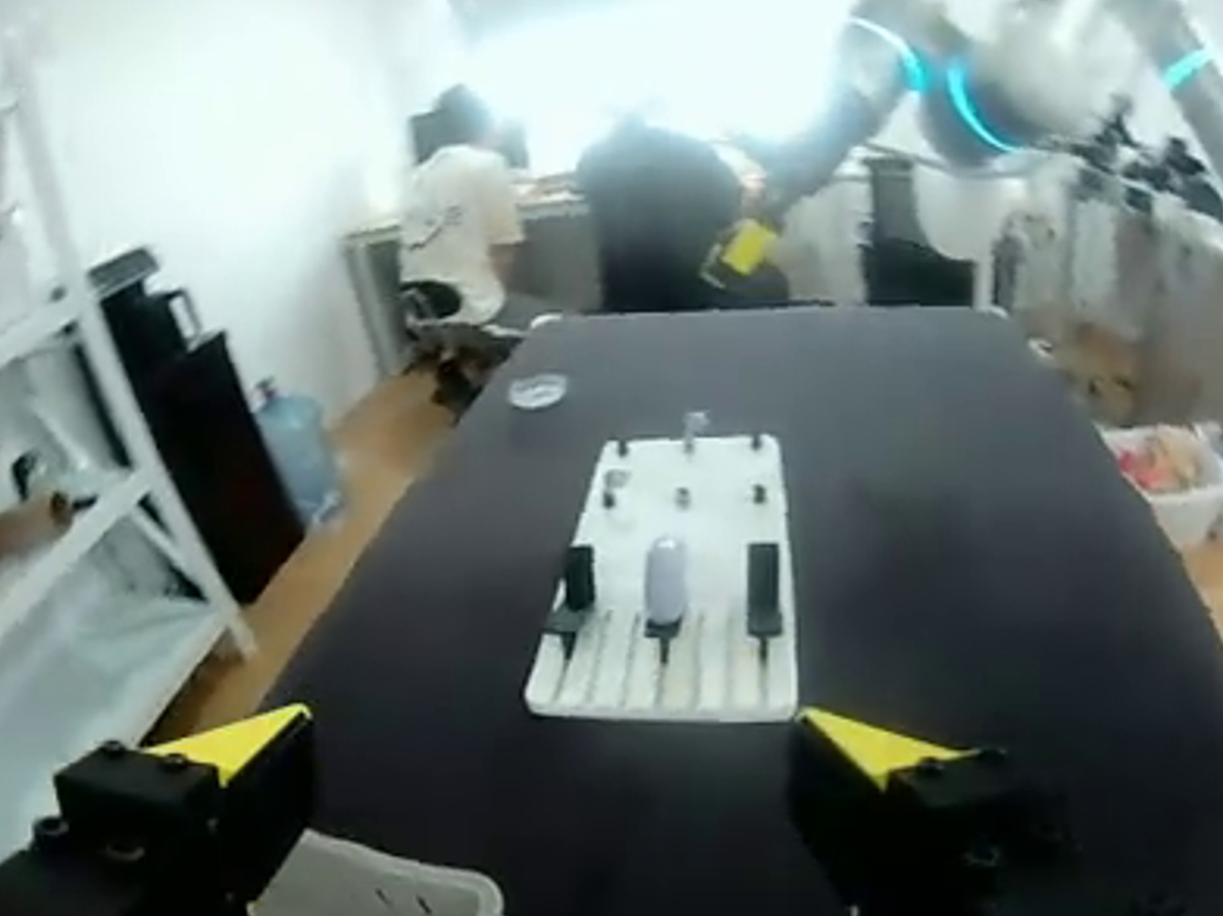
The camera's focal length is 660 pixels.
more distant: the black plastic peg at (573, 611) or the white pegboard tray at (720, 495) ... the white pegboard tray
